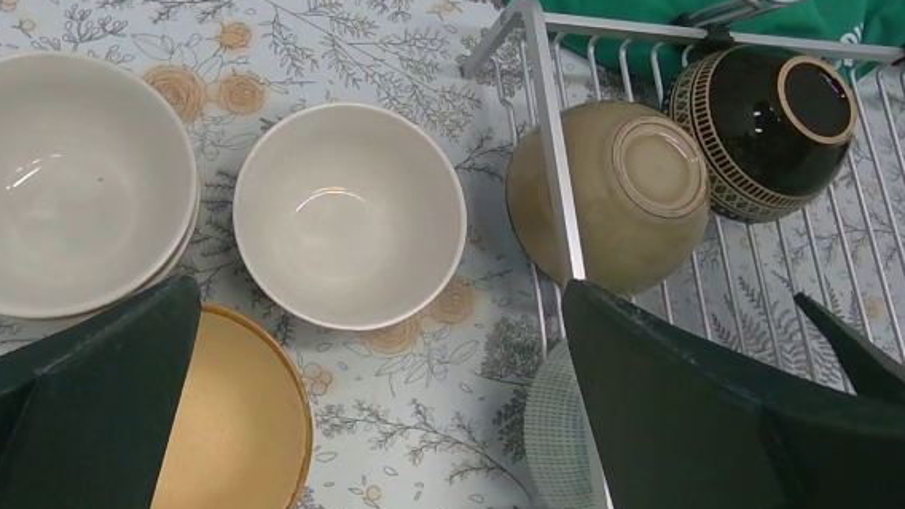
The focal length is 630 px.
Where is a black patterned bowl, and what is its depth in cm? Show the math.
Pixel: (768, 112)
Edge pixels: (732, 48), (807, 201)
Size in the image = √((807 - 732)² + (201 - 48)²) = 170 px
Physical size ≈ 9.9 cm
Distance = focal length · physical size / size in the image = 630 · 9.9 / 170 = 36.7 cm
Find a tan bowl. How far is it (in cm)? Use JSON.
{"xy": [241, 444], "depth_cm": 28.5}
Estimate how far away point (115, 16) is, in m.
0.370
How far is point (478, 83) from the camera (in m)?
0.417
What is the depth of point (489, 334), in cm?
37.1
